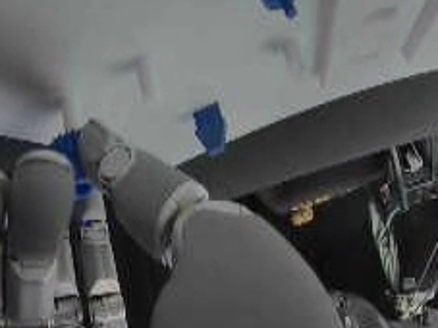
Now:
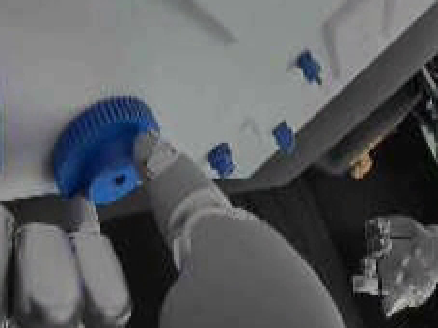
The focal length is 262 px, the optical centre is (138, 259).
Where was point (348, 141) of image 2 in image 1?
[299, 183]
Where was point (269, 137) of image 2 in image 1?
[189, 122]
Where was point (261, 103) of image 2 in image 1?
[163, 28]
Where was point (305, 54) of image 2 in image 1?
out of view
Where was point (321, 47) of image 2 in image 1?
out of view
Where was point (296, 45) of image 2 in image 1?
out of view
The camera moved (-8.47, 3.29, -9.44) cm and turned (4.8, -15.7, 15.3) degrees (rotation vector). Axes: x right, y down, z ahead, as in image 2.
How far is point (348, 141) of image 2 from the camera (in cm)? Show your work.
Same point in image 1: (299, 183)
Lens distortion: too large to triangulate
Estimated depth ~ 102.3 cm
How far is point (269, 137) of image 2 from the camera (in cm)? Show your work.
Same point in image 1: (189, 122)
Lens distortion: too large to triangulate
Estimated depth ~ 26.2 cm
